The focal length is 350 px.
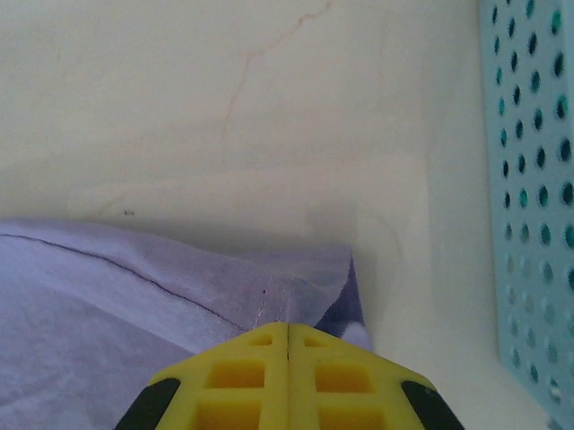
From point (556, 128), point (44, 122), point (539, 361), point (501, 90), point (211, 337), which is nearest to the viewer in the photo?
point (556, 128)

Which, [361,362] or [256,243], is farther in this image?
[256,243]

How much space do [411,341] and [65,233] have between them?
0.206 meters

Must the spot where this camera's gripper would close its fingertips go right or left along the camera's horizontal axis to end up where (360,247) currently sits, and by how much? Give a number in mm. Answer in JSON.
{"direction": "right", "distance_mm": 41}

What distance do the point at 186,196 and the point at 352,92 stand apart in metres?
0.114

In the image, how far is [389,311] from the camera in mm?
195

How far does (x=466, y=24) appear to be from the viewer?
0.191 metres

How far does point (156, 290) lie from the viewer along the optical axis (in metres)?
0.194

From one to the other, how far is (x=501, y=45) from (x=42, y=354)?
0.309m

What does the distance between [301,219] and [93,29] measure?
17.7 centimetres

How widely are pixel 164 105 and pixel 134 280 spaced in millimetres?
105

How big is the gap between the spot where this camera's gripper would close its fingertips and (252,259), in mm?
108

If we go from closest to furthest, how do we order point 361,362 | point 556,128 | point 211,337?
1. point 361,362
2. point 556,128
3. point 211,337

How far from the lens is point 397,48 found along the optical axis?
196 millimetres

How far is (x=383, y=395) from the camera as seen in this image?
6.0 centimetres

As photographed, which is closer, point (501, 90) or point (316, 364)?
point (316, 364)

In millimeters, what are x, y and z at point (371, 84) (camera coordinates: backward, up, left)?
(-197, 73, -49)

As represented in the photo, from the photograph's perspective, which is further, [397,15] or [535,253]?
[397,15]

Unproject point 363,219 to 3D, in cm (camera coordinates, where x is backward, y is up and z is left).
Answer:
(-19.7, -0.2, -4.4)

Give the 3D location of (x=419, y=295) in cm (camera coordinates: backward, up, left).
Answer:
(-19.3, -4.4, -7.4)

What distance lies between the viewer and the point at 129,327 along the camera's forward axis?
0.693ft

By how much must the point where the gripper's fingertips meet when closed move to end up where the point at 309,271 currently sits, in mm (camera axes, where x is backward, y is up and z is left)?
(-94, 3, -12)

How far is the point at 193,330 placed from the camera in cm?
19.3

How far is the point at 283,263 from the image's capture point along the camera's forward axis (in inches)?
7.63

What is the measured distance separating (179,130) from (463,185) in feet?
0.542

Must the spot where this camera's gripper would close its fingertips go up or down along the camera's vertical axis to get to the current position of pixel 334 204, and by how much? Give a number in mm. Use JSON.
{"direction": "up", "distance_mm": 39}

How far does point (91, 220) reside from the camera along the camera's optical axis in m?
0.218
